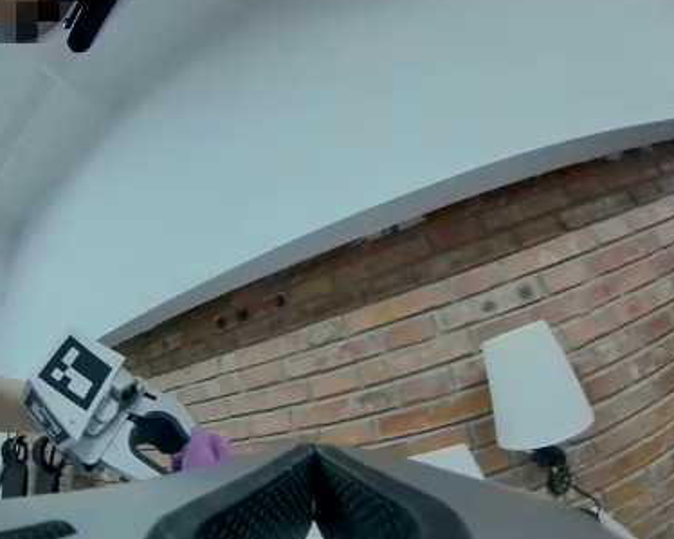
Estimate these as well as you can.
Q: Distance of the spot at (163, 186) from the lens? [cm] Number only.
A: 80.7
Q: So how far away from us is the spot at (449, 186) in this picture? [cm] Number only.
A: 52.5
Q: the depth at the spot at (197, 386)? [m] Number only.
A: 0.660
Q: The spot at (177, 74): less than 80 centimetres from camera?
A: no
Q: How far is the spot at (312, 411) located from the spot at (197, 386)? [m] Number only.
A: 0.360
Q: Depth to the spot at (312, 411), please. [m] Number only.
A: 0.548
